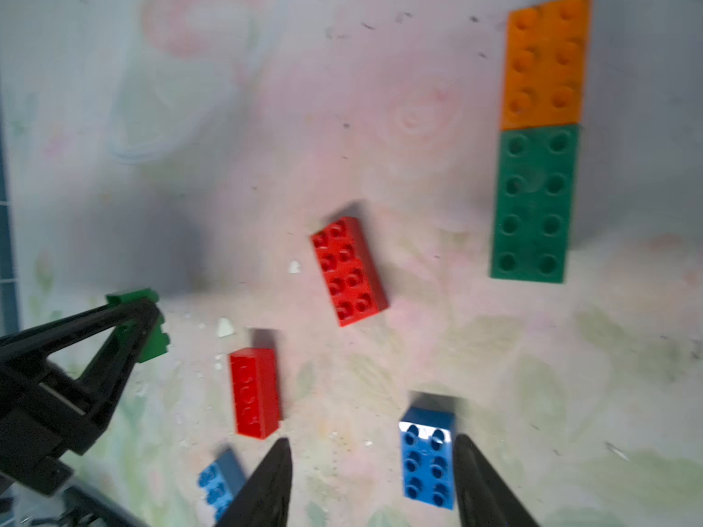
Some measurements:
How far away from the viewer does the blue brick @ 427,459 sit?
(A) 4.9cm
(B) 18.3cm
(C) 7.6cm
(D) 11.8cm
(B) 18.3cm
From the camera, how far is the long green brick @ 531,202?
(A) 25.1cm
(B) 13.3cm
(B) 13.3cm
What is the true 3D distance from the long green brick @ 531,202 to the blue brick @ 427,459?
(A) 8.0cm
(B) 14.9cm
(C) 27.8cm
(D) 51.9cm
(B) 14.9cm
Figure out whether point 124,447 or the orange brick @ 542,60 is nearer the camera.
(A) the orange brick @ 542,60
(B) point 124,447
(A) the orange brick @ 542,60
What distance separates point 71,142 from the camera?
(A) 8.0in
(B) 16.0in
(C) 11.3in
(B) 16.0in
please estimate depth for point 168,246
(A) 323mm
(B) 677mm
(A) 323mm
